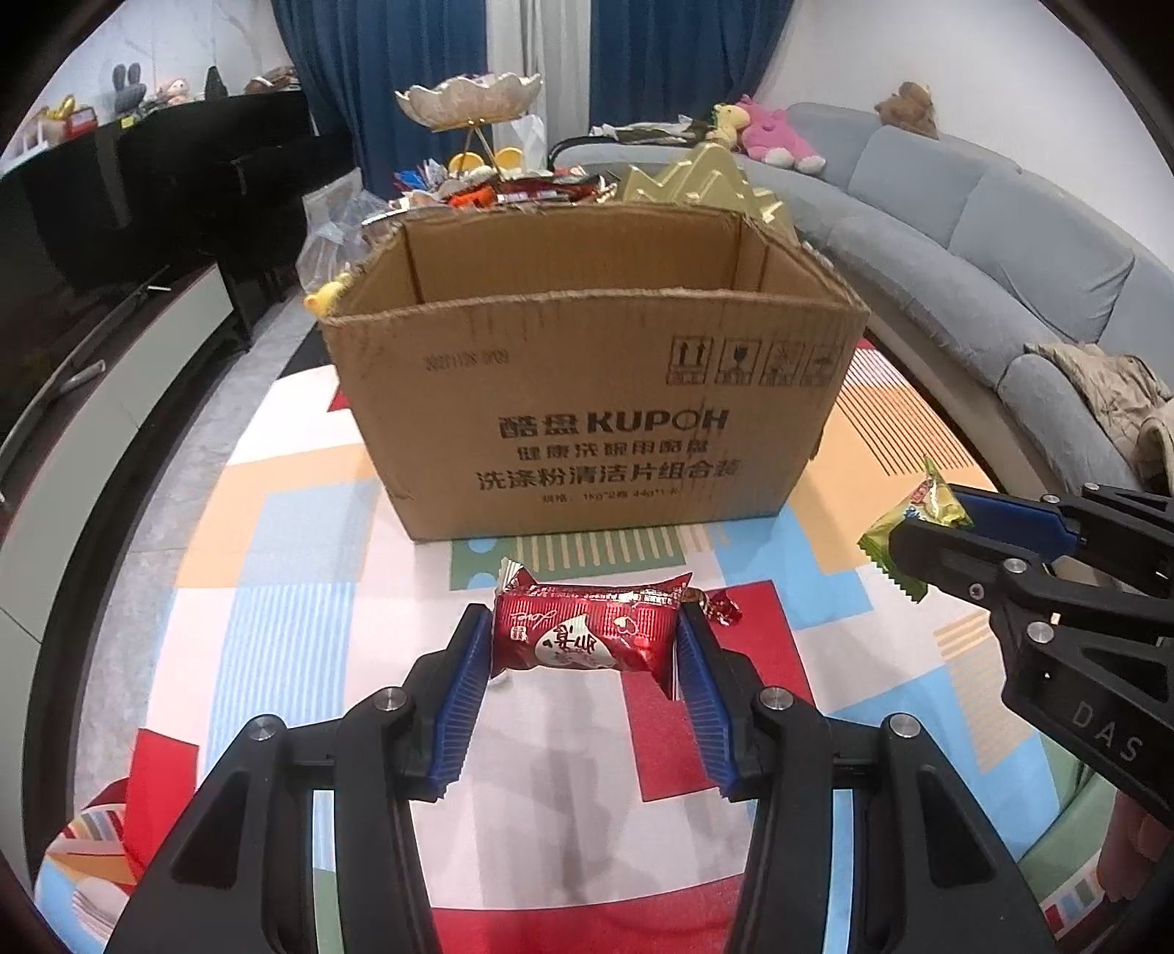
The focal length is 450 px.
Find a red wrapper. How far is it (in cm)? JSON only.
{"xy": [544, 624], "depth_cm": 11.0}
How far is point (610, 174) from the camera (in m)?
1.472
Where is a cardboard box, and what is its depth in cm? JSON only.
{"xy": [548, 369], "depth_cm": 17.0}
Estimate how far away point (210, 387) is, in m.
1.156
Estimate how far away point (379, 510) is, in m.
0.278
